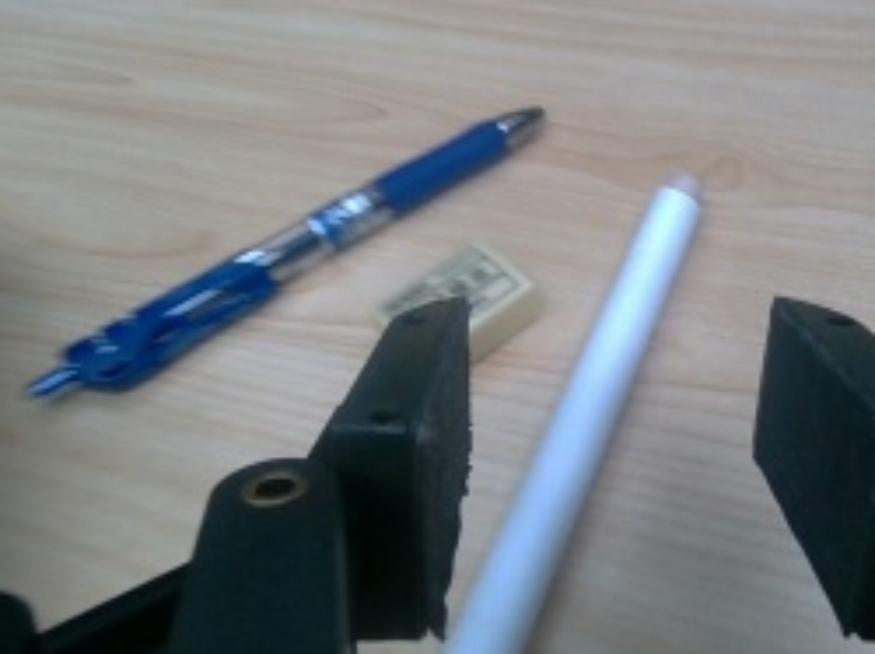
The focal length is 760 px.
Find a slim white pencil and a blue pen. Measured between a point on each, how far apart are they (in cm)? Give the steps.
Slim white pencil: at (572, 435), depth ≈ 15.4 cm
Blue pen: at (292, 253), depth ≈ 19.3 cm
Difference across the image ≈ 8.0 cm
Depth difference = 19.3 − 15.4 = 3.9 cm
Total distance = √(difference across the image² + depth difference²) = √(8.0² + 3.9²) = 8.9 cm
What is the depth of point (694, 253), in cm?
19.1
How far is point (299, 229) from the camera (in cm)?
19.5
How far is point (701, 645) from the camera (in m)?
0.136
